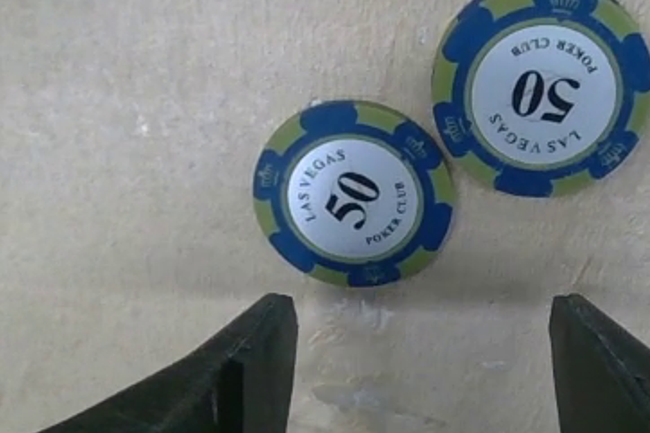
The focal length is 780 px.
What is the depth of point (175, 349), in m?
0.177
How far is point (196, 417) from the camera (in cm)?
8.8
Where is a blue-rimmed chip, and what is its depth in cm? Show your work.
Pixel: (351, 178)
Endpoints: (254, 194), (453, 194)
Size in the image = 453 - 254 = 199 px
Real size ~ 4.0 cm
Distance = focal length * real size / size in the image = 780 * 4.0 / 199 = 15.7 cm
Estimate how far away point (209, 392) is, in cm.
9.5
